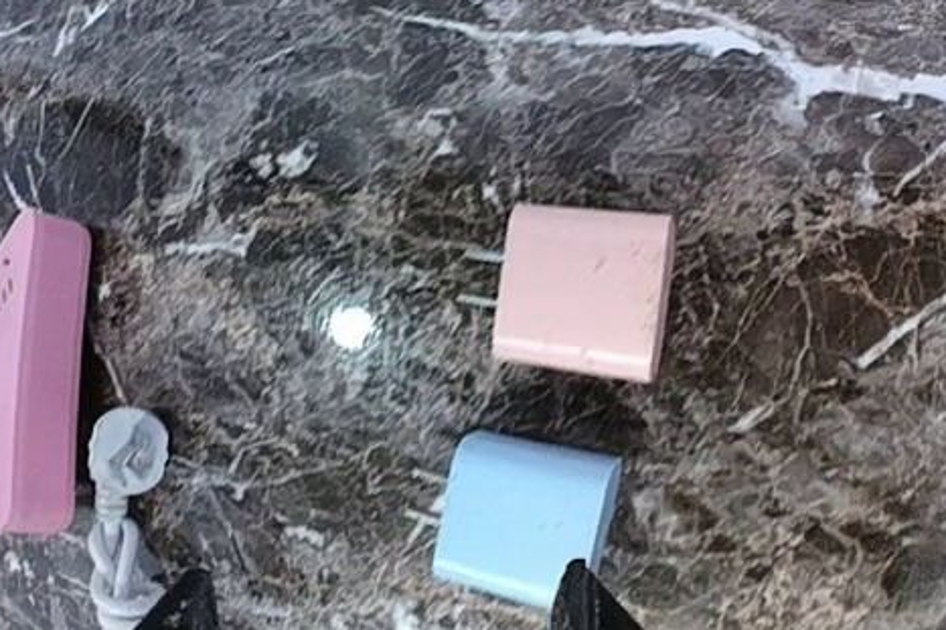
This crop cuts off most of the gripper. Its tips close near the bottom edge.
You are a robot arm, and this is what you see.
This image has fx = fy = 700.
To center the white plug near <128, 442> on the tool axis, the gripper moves 3.8 inches to the left and 3.2 inches down.
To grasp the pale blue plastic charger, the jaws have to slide right.
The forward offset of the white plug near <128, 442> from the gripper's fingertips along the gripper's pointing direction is 4.9 inches.
